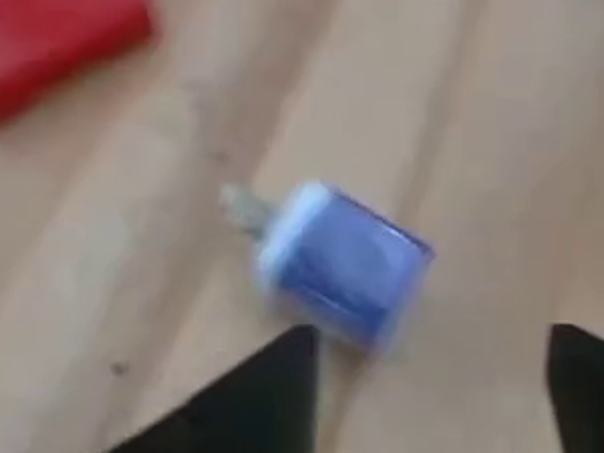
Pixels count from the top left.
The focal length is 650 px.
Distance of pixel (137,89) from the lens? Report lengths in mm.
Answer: 205mm.
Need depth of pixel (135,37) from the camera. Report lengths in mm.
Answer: 208mm.
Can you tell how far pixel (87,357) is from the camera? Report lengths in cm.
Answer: 16.6cm.
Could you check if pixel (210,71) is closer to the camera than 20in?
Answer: Yes.
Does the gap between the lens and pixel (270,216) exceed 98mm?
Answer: Yes.
